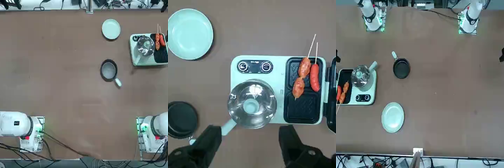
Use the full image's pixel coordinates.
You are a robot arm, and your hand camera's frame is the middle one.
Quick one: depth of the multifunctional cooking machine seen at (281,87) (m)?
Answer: 0.504 meters
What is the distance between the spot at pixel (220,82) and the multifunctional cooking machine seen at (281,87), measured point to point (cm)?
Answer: 25.7 centimeters
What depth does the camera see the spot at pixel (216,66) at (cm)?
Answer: 57.8 centimeters
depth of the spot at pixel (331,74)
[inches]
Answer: 17.9 inches
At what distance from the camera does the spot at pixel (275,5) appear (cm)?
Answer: 53.1 centimeters
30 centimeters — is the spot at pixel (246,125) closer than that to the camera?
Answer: no
